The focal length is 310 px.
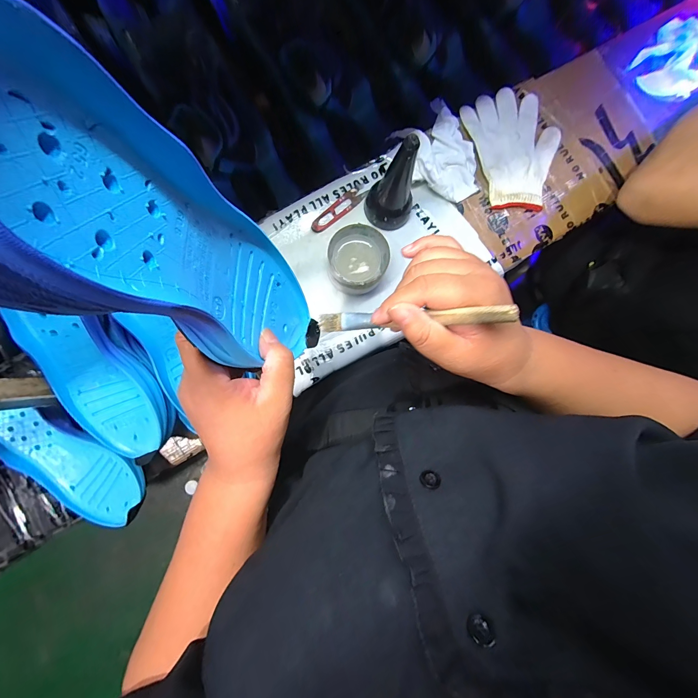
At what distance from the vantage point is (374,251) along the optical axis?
0.424 metres

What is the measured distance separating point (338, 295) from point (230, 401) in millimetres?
291

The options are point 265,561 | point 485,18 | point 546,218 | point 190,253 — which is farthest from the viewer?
point 485,18

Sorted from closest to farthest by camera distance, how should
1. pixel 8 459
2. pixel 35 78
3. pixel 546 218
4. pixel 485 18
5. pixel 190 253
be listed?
pixel 35 78 → pixel 190 253 → pixel 8 459 → pixel 546 218 → pixel 485 18

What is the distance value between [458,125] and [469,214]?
0.139 m

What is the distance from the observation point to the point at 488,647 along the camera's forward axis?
0.466ft

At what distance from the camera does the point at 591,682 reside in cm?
13.2

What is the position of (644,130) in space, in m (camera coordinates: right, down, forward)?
(0.502, -0.372, 0.532)

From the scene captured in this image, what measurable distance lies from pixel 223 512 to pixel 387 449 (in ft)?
0.439

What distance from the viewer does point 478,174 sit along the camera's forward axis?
49.8cm

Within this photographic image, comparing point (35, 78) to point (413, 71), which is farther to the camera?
point (413, 71)

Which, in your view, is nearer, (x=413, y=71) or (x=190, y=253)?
(x=190, y=253)

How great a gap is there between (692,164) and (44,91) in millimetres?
586

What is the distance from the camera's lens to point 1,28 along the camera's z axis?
7.8 cm

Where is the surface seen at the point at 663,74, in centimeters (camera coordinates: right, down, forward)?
(53.2, -46.5, 53.0)

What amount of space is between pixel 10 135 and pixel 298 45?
0.561m

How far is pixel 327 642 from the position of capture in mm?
142

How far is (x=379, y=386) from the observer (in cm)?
31.7

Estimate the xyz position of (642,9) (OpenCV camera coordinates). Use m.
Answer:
(0.562, -0.649, 0.600)

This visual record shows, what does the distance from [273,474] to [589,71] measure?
78.9 centimetres

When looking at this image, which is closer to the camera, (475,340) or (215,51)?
(475,340)

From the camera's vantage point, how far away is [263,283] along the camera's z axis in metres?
0.236

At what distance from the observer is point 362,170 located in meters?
0.483
